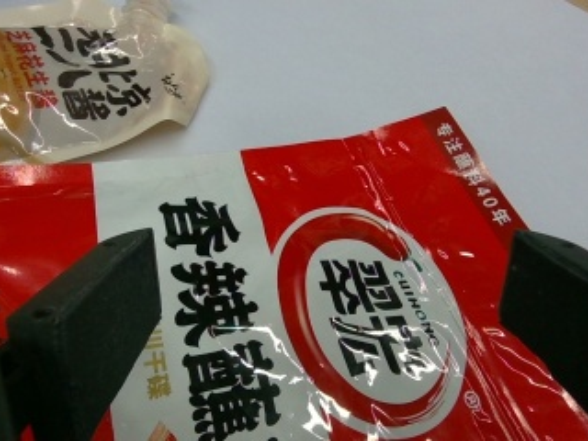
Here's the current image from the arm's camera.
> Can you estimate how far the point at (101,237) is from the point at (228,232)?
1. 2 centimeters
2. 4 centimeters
2.
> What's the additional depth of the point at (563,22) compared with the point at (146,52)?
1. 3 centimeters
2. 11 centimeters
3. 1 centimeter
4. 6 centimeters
2.
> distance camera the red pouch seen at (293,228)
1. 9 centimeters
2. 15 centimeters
2.
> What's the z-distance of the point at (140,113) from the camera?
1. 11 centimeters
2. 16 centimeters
2.
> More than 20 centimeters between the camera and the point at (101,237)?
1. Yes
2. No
2.
